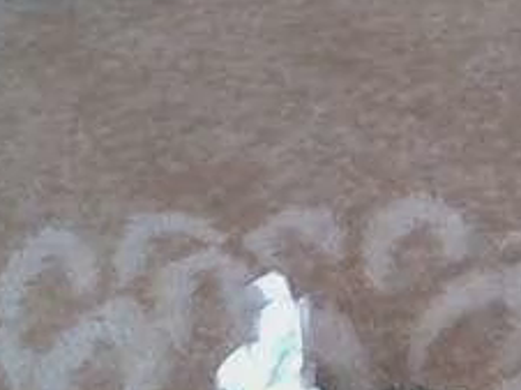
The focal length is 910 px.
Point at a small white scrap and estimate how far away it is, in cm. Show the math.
Location: (268, 381)
Edge pixels: (223, 365), (307, 350)
Size in the image = sqrt((307 - 223)^2 + (365 - 350)^2) = 85 px
Actual size ≈ 2.4 cm
Distance = focal length * actual size / size in the image = 910 * 2.4 / 85 = 25.7 cm
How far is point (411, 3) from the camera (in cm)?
51.0
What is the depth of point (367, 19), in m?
0.492
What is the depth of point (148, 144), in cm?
38.3
